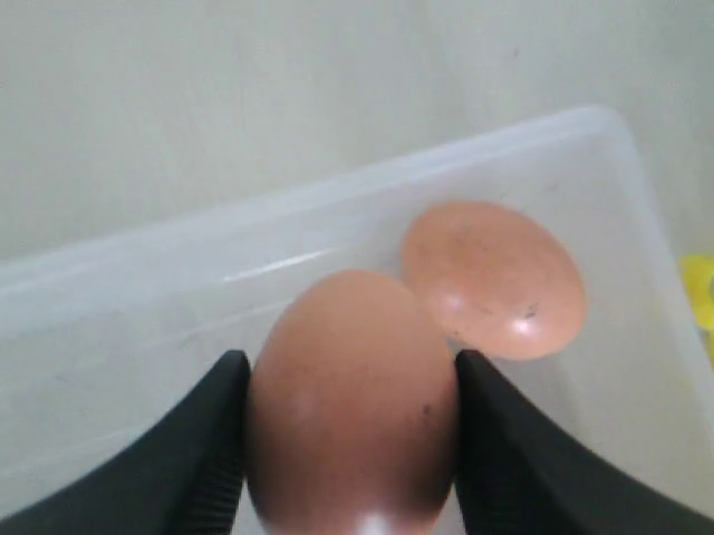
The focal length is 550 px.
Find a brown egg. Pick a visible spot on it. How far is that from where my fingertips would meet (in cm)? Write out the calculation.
Where the fingertips would meet: pixel (353, 389), depth ≈ 12.0 cm
Brown egg: pixel (353, 404), depth ≈ 9.0 cm
Ahead = object depth − fingertip depth = 9.0 − 12.0 = -3.0 cm
Right of the fingertips ≈ 0.0 cm
Down from the fingertips ≈ -0.6 cm
Straight-line distance = √(ahead² + right² + down²) = √((-3.0)² + 0.0² + (-0.6)²) = 3.1 cm
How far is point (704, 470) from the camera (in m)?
0.196
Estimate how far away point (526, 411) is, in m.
0.093
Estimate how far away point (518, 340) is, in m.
0.168
